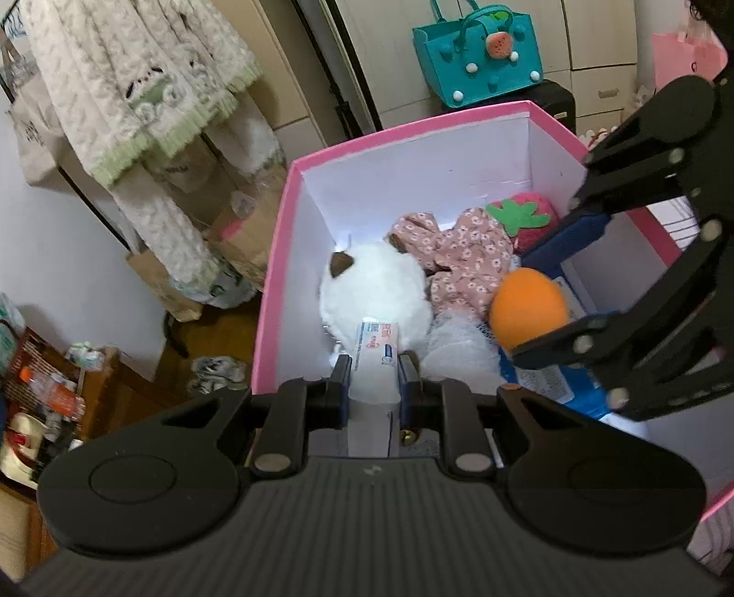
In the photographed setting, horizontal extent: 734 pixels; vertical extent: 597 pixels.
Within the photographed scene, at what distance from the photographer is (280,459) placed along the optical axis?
0.200 feet

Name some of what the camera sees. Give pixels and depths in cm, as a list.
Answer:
- red strawberry plush [527,220]: 25.0 cm
- pink box [275,256]: 19.1 cm
- white plush [374,294]: 20.9 cm
- white tissue pack [376,342]: 15.8 cm

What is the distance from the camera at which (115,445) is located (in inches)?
2.03

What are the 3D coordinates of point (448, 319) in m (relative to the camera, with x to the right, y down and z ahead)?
(0.046, 0.021, 0.199)

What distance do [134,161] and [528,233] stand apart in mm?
688

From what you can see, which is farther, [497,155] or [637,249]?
[497,155]

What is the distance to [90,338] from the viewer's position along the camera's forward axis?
0.86 metres

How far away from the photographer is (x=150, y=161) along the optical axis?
0.57m

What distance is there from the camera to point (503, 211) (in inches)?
10.37

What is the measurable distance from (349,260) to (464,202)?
14.1 cm

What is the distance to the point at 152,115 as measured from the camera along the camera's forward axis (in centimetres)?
52.3

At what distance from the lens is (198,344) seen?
50.61 inches

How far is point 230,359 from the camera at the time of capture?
1.13 metres

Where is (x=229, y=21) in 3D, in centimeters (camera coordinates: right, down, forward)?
(-40.8, -75.7, 70.8)

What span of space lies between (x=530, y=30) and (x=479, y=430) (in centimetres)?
91.8

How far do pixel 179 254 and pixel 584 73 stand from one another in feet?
4.36

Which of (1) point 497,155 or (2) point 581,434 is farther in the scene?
(1) point 497,155

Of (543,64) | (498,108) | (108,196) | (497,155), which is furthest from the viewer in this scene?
(108,196)
